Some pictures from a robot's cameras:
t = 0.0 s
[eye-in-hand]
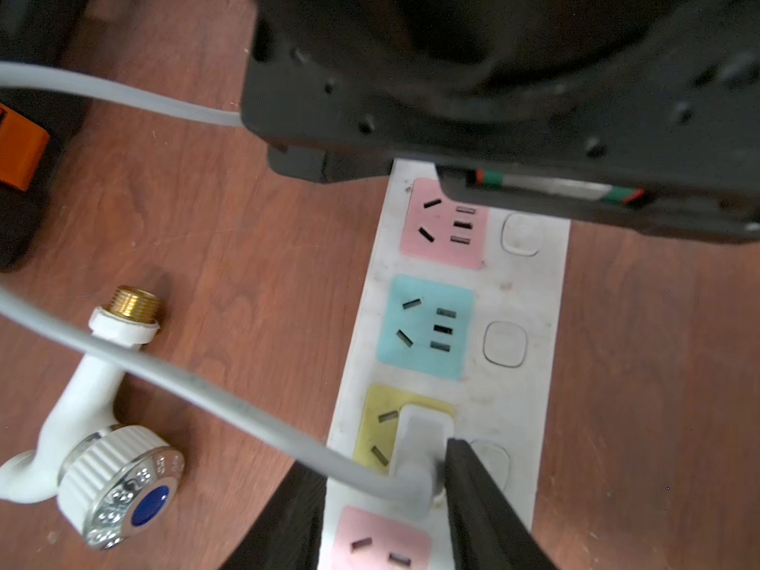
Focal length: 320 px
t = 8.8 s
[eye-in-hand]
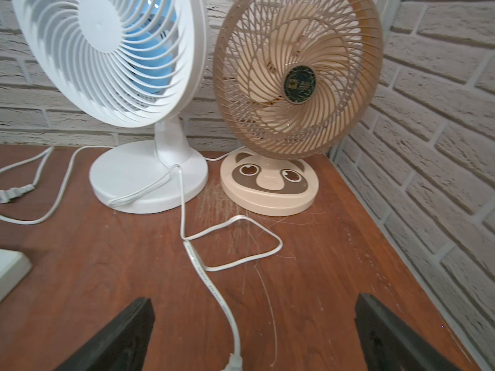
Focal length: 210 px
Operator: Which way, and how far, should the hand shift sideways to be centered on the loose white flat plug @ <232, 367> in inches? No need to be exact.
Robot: 1 inch left.
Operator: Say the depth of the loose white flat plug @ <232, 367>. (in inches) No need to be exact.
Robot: 9 inches.
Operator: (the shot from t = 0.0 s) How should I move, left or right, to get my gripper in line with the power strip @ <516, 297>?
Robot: Right.
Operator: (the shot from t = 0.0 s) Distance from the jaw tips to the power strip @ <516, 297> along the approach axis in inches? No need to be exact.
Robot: 2 inches.
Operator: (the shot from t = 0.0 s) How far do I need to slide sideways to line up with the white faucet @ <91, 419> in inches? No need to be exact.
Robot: 6 inches left.
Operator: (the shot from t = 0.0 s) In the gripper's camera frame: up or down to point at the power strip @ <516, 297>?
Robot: Up.
